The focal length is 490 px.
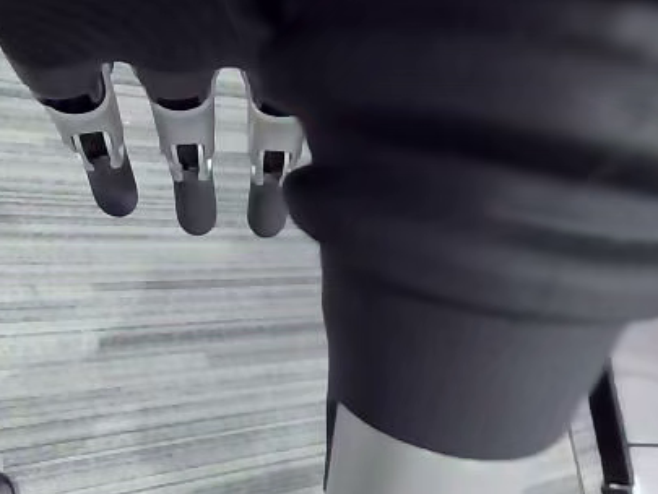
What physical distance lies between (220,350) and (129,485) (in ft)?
0.650

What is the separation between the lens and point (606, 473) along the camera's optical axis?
37.93 inches

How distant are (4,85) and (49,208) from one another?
16.5cm

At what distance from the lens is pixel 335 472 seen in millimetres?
77

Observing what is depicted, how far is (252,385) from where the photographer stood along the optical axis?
0.659m

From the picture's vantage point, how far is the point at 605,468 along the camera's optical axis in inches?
38.08

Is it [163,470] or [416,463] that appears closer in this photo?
[416,463]

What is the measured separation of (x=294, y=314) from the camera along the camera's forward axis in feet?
2.386

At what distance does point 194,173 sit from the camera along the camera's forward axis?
16.3 cm

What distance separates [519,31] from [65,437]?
620 millimetres

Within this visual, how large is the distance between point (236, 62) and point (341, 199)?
0.037 meters

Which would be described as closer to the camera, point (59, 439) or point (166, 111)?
point (166, 111)

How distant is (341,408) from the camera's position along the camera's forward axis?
0.069m

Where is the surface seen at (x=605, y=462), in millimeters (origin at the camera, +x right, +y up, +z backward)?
(536, -422, -968)

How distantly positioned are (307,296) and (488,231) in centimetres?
70.2

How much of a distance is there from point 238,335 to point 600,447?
2.552 ft

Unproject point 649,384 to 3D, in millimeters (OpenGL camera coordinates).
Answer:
(570, -249, -910)

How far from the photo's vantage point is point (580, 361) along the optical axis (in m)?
0.062

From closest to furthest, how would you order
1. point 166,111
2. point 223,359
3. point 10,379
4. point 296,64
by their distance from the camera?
1. point 296,64
2. point 166,111
3. point 10,379
4. point 223,359

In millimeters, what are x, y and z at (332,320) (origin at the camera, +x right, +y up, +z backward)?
(0, -10, -67)

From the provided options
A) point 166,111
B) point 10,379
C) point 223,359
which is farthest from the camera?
point 223,359

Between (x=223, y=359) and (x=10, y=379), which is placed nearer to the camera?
(x=10, y=379)

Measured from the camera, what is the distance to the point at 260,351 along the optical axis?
68.0cm
